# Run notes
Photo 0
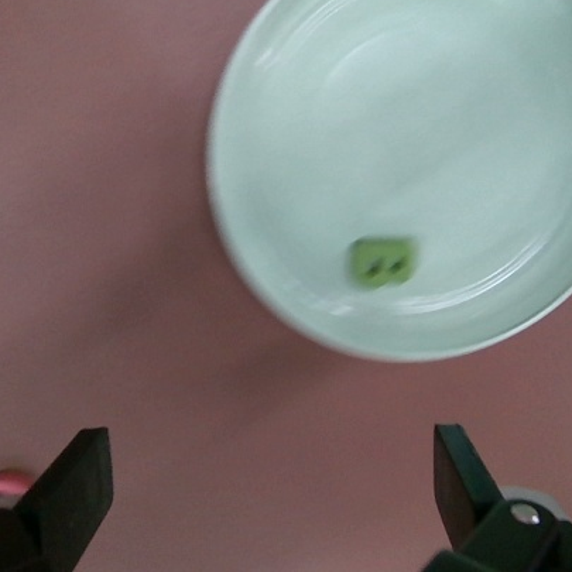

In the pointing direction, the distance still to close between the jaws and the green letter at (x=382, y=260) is 11.4cm.
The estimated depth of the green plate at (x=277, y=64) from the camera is 24.2cm.
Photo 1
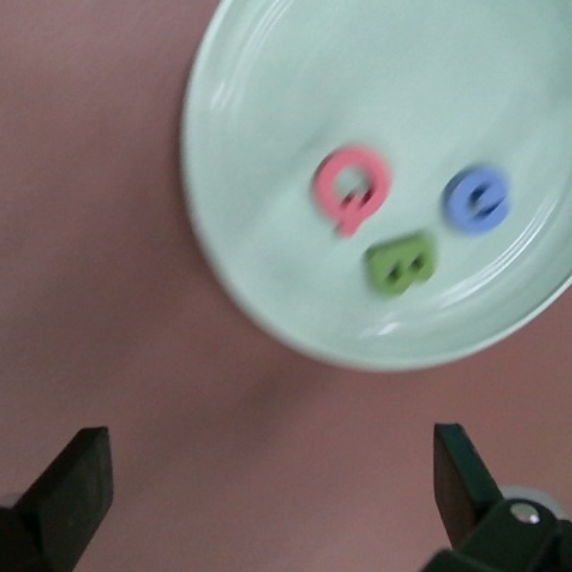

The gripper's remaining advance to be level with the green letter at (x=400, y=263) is 8.9cm.
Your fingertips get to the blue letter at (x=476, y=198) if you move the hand 8.9cm to the right, 6.6cm up and 9.4cm forward.
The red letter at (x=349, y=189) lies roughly 11.3cm from the fingertips.
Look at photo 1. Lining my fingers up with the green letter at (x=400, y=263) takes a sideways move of 5.4cm to the right.
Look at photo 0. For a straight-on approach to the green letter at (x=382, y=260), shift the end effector 4.9cm to the right and 3.4cm up.
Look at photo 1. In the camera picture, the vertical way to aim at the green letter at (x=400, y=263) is up.
